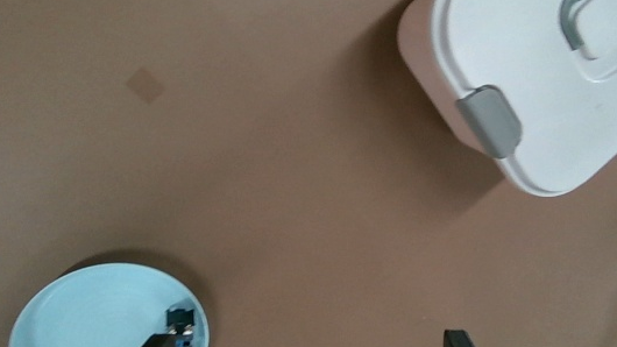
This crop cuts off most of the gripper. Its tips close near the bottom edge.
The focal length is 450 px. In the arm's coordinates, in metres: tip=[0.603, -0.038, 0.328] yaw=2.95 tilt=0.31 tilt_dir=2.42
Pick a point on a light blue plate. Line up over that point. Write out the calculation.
Light blue plate: pixel (87, 321)
Where the gripper would land: (246, 155)
Offset right in the image ≈ -0.175 m
Offset up in the image ≈ -0.161 m
Image right, in the arm's axes = (cos(yaw), sin(yaw)) = (cos(2.95), sin(2.95)) = (-0.982, 0.190)
Image up, in the arm's axes = (-sin(yaw), cos(yaw)) = (-0.190, -0.982)
Move = offset right × image right + offset up × image up = -0.175 × (-0.982, 0.190) + (-0.161) × (-0.190, -0.982) = (0.202, 0.125) m
Target = tip + move = (0.603, -0.038) + (0.202, 0.125) = (0.805, 0.087) m
Length of the move = √(0.202² + 0.125²) = 0.238 m
Lined up before the move (within 0.02 m)? 0.238 ≥ 0.02, so no
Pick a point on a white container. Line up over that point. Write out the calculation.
White container: pixel (564, 33)
Where the gripper would land: (246, 155)
Offset right in the image ≈ 0.258 m
Offset up in the image ≈ 0.116 m
Image right, in the arm's axes = (cos(yaw), sin(yaw)) = (cos(2.95), sin(2.95)) = (-0.982, 0.190)
Image up, in the arm's axes = (-sin(yaw), cos(yaw)) = (-0.190, -0.982)
Move = offset right × image right + offset up × image up = 0.258 × (-0.982, 0.190) + 0.116 × (-0.190, -0.982) = (-0.275, -0.065) m
Target = tip + move = (0.603, -0.038) + (-0.275, -0.065) = (0.328, -0.103) m
Length of the move = √((-0.275)² + (-0.065)²) = 0.283 m
Lined up before the move (within 0.02 m)? 0.283 ≥ 0.02, so no
